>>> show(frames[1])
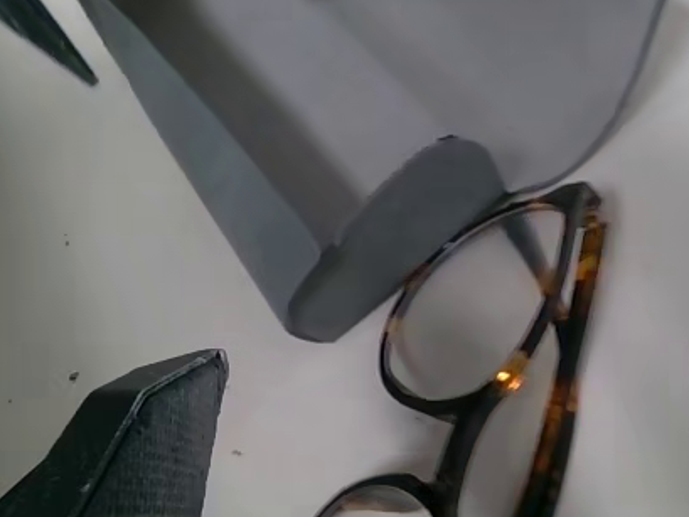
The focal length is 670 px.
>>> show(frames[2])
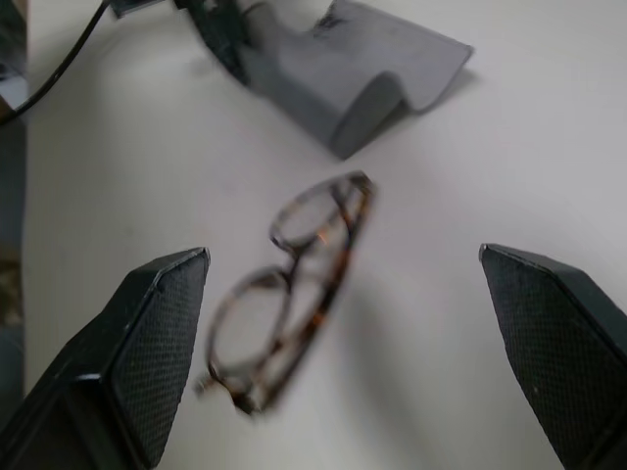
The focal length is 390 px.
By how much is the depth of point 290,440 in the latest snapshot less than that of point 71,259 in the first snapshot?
52 mm
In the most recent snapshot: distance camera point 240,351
169 mm
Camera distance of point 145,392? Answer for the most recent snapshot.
63 mm
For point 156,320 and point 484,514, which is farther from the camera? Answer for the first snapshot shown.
point 156,320
